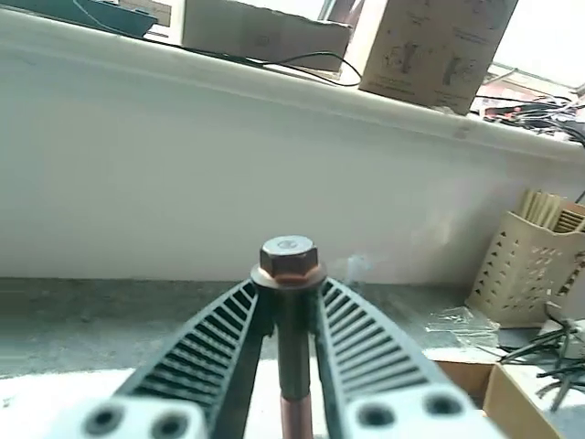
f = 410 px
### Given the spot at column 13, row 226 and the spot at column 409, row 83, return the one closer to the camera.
The spot at column 13, row 226.

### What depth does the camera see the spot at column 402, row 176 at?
22.3 in.

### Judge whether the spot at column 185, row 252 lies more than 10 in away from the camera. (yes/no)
Yes.

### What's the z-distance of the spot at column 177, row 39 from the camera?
16.8 in.

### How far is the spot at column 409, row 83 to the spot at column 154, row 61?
13.1 in.

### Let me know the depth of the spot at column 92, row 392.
13.2 in.

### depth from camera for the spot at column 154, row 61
15.7 in.

